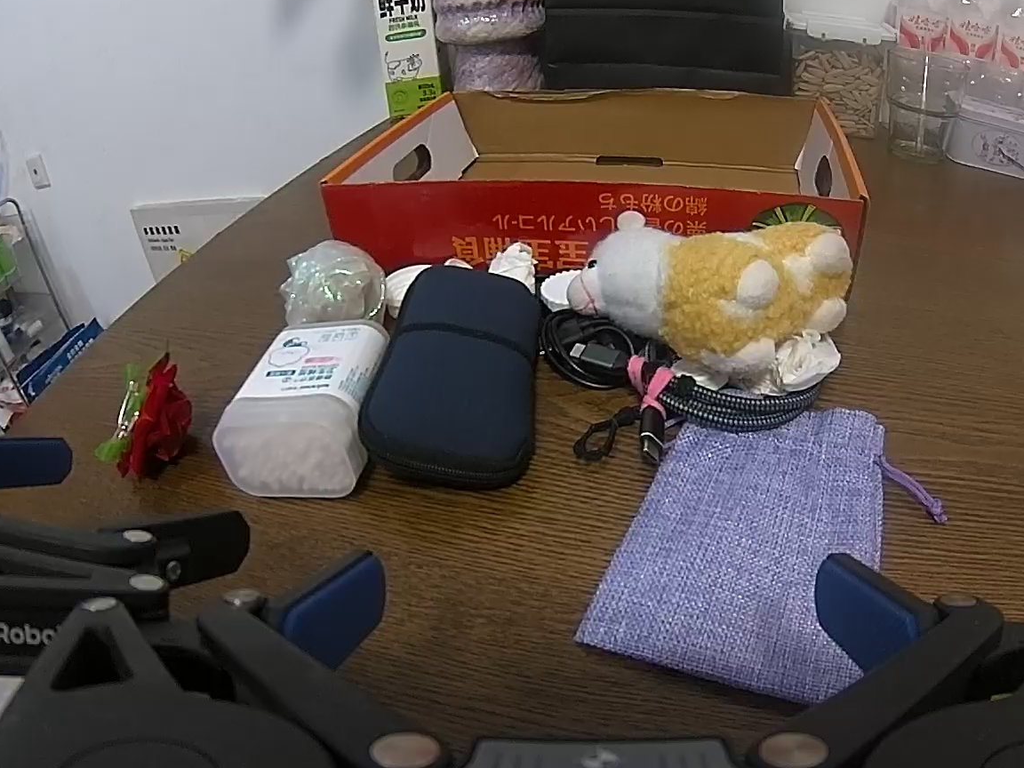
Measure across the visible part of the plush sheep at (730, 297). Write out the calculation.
Real size ≈ 13.8 cm
Edge pixels: (568, 288), (846, 305)
Size in the image = √((846 - 568)² + (305 - 288)²) = 279 px
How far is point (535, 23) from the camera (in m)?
0.658
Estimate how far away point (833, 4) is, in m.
0.640
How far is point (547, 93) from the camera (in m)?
0.539
